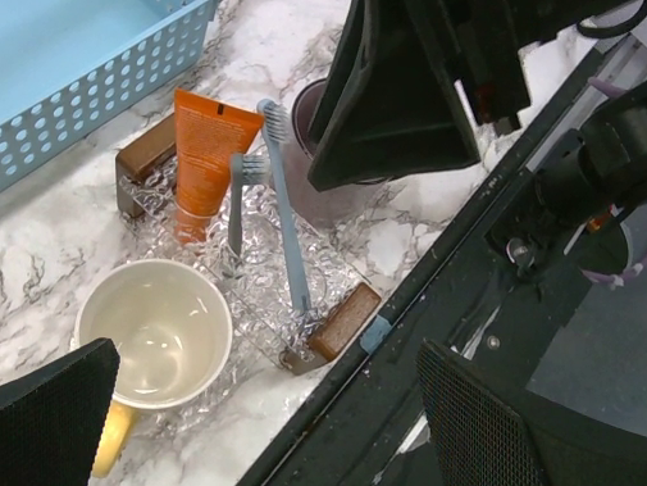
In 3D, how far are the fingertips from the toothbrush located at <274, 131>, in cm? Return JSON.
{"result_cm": 14.7}

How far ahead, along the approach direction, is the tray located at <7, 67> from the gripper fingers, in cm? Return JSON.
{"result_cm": 30.6}

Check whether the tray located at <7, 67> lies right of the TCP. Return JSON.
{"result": false}

